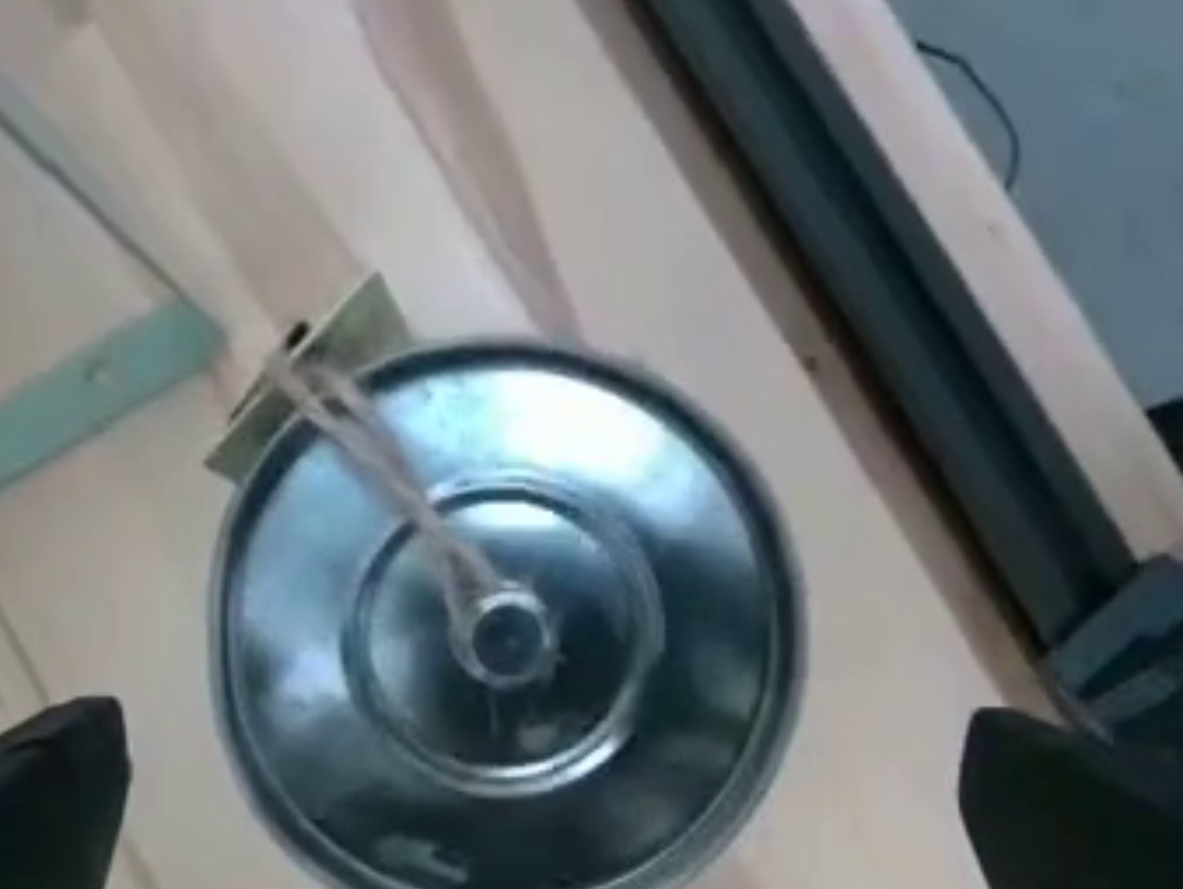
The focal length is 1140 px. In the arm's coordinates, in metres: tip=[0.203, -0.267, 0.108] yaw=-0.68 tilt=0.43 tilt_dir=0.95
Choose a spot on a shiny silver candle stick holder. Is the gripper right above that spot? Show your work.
Shiny silver candle stick holder: at (505, 635)
Spot straight below the gripper: (539, 729)
Error right in the picture ~ -0.004 m
Error up in the picture ~ 0.011 m
Picture right, in the arm's axes = (cos(yaw), sin(yaw)) = (cos(-0.68), sin(-0.68)) = (0.778, -0.629)
Picture up, in the arm's axes = (-sin(yaw), cos(yaw)) = (0.629, 0.778)
Move = error right * picture right + error up * picture up = -0.004 * (0.778, -0.629) + 0.011 * (0.629, 0.778) = (0.004, 0.011) m
Goal = tip + move = (0.203, -0.267) + (0.004, 0.011) = (0.207, -0.256) m
Distance to move = sqrt(0.004**2 + 0.011**2) = 0.012 m
Lined up (within 0.02 m)? 0.012 < 0.02, so yes
